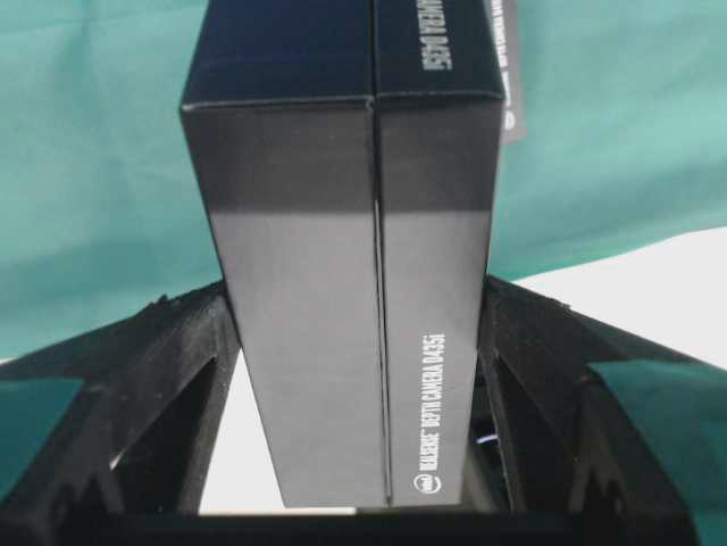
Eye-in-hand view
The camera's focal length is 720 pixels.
The depth of point (694, 419) is 88 millimeters.
From the lens, point (30, 105) is about 433 millimeters away.
The segment joining point (577, 46) and point (30, 105) has a length of 350 millimeters.
Point (119, 25) lies at roughly 417 millimeters from the camera.
